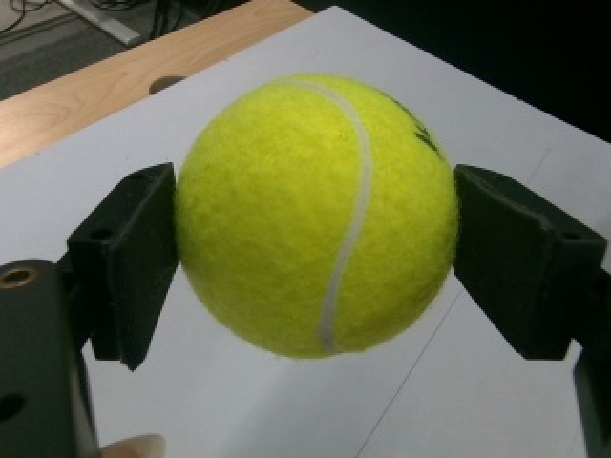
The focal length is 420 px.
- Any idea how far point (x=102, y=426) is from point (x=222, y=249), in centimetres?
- Estimated: 18.3 centimetres.
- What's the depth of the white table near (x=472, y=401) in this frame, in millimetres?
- Around 243 millimetres.
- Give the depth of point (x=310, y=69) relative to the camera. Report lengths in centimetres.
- Close to 43.0 centimetres.
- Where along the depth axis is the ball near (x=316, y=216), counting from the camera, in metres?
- Close to 0.066 metres.
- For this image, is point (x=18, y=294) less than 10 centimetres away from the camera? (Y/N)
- Y.
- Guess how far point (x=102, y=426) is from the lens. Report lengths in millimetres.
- 201 millimetres.
